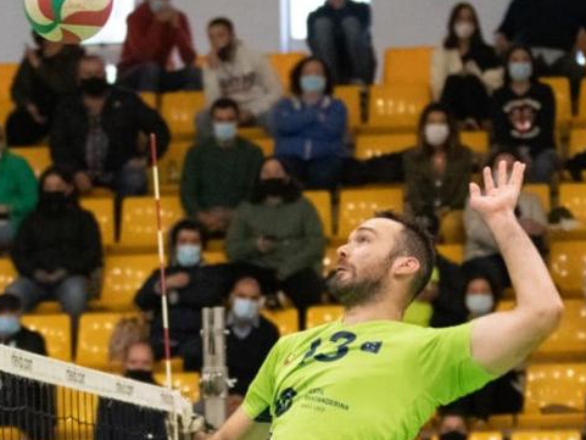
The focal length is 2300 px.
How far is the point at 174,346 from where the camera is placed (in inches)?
794

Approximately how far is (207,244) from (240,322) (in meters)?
2.33

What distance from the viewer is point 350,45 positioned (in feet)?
82.9

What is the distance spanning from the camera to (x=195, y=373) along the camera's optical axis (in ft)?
64.7

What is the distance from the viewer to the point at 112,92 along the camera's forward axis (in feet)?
75.0

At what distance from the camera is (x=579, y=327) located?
20.5 meters

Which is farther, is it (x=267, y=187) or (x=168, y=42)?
(x=168, y=42)

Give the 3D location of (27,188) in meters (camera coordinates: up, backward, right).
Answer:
(0.31, -22.21, -2.57)

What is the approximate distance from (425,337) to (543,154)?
578 inches

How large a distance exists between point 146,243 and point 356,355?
14286 mm

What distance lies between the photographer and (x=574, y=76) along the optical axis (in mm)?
24711

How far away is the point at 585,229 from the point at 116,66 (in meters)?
7.82

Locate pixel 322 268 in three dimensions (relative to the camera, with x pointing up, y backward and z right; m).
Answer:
(-0.43, -20.56, 0.26)

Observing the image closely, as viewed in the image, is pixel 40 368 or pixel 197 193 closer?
pixel 40 368

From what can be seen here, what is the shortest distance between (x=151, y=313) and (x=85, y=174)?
270cm

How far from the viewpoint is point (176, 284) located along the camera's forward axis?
20313 mm

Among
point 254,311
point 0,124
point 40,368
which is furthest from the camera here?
point 0,124

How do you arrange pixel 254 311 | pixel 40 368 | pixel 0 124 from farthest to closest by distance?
pixel 0 124, pixel 254 311, pixel 40 368

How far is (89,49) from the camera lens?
98.0 ft

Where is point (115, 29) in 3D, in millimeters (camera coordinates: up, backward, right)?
(2545, -30871, -2382)

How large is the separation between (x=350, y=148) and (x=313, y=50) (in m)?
2.55

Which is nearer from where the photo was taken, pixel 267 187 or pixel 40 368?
pixel 40 368

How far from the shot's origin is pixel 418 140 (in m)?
22.2
